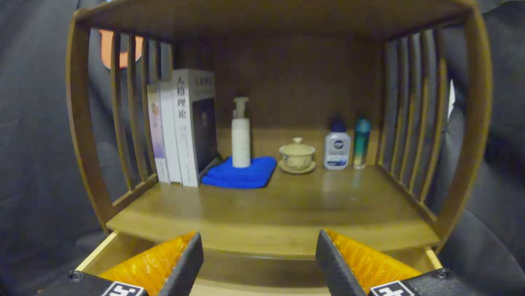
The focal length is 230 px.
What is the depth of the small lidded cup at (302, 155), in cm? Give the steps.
Actual size ≈ 7.9 cm
Endpoints: (280, 155), (315, 155)
Apparent size = 315 - 280 = 35 px
Depth = focal length * actual size / apparent size = 230 * 7.9 / 35 = 51.9 cm
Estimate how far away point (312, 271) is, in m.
0.350
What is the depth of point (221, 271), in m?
0.355
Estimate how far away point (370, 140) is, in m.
0.544
